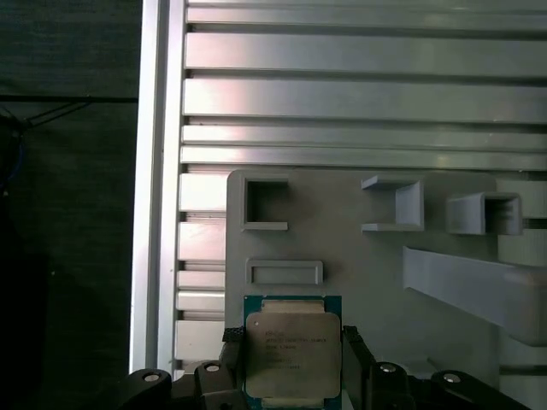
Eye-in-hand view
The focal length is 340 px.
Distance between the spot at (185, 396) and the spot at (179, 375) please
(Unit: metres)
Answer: Around 0.192 metres.
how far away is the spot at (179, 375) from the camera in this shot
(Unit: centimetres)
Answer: Around 27.0 centimetres.
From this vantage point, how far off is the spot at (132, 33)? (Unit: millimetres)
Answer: Around 1148 millimetres.
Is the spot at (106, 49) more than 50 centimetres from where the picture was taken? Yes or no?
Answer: Yes.
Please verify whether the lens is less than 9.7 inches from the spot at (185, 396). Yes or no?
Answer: Yes.
